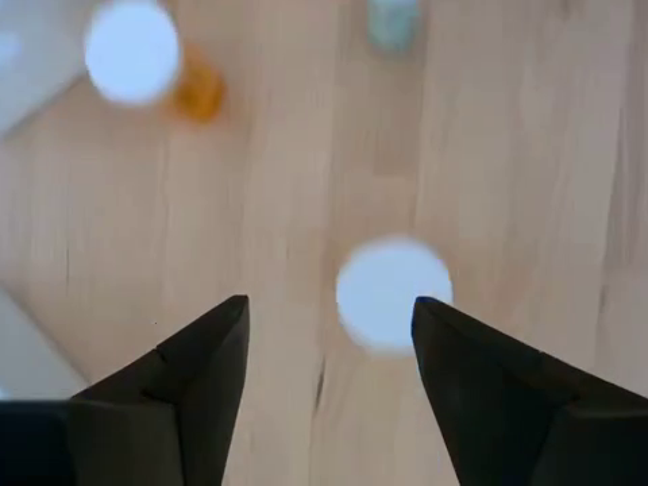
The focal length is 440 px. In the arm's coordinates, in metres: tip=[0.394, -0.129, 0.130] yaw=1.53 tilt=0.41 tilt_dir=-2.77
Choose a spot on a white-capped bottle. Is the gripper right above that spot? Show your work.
White-capped bottle: at (392, 292)
Going straight down, the gripper lands at: (345, 299)
Error right in the image ~ 0.018 m
Error up in the image ~ 0.003 m
Image right, in the arm's axes = (cos(yaw), sin(yaw)) = (cos(1.53), sin(1.53)) = (0.041, 0.999)
Image up, in the arm's axes = (-sin(yaw), cos(yaw)) = (-0.999, 0.041)
Move = error right * image right + error up * image up = 0.018 * (0.041, 0.999) + 0.003 * (-0.999, 0.041) = (-0.002, 0.018) m
Goal = tip + move = (0.394, -0.129) + (-0.002, 0.018) = (0.392, -0.111) m
Length of the move = sqrt((-0.002)**2 + 0.018**2) = 0.018 m
Lined up (within 0.02 m)? 0.018 < 0.02, so yes
